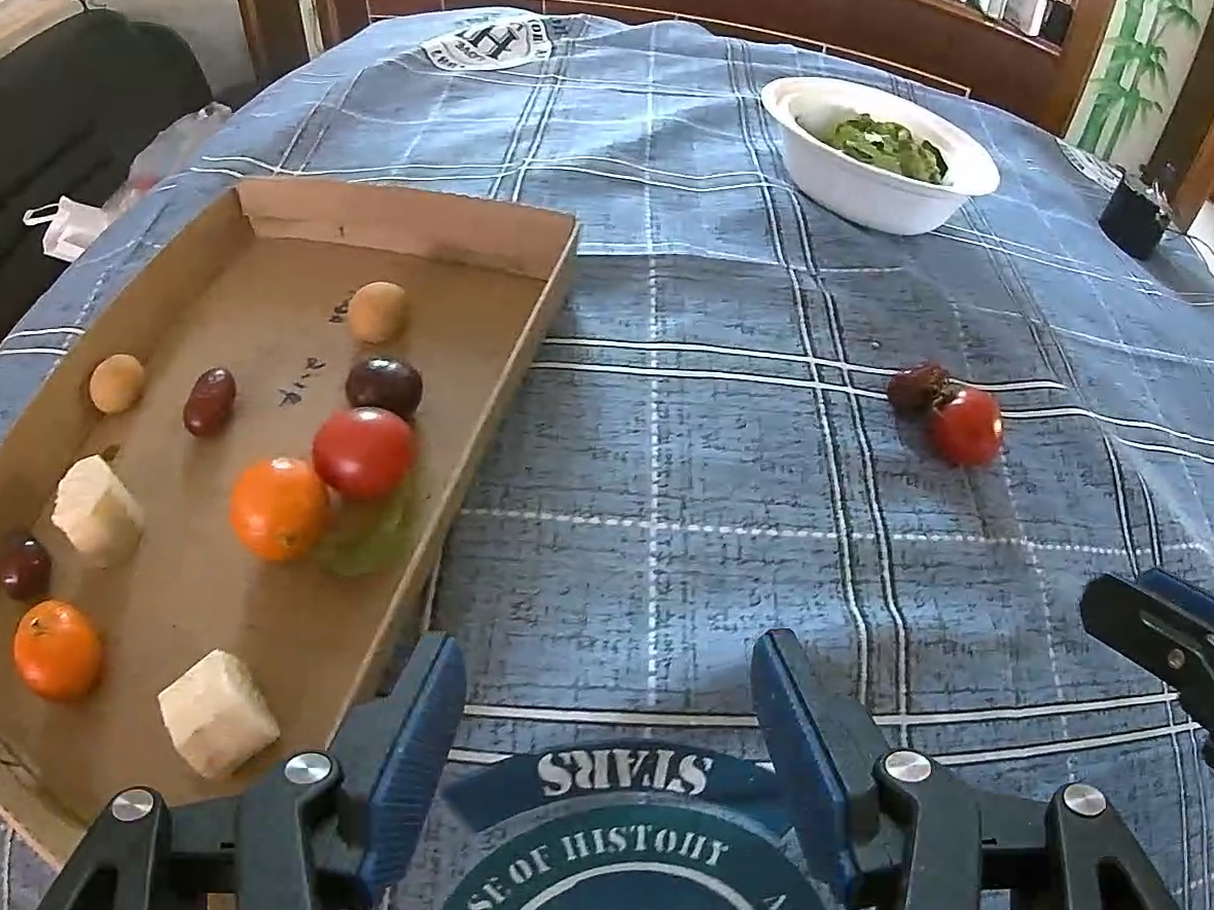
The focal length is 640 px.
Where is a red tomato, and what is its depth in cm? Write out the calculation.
Position in the image: (360, 448)
Opposite edges: (364, 407), (364, 499)
Span in pixels = 499 − 407 = 92 px
Actual span ≈ 3.0 cm
Distance from the camera = focal length × actual span ÷ span in pixels = 640 × 3.0 ÷ 92 = 20.9 cm
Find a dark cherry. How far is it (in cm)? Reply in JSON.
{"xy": [378, 383], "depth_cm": 21.8}
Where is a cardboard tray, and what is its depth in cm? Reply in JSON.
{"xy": [252, 286], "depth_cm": 27.9}
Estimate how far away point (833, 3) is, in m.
0.59
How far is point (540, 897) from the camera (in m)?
0.15
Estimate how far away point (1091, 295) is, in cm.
32.2
